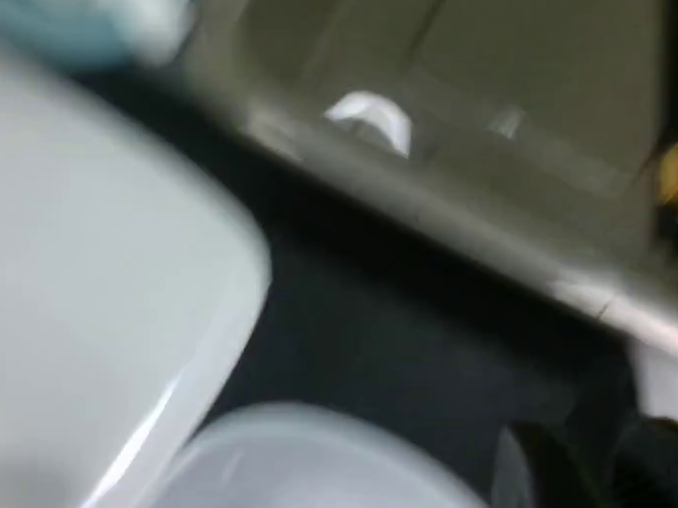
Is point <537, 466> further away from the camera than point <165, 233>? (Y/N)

N

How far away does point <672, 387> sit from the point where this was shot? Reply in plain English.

The camera is 35.5 cm from point <672, 387>.

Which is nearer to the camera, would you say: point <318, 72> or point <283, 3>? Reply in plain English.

Should be point <283, 3>.

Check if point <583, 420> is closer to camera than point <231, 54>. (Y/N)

N

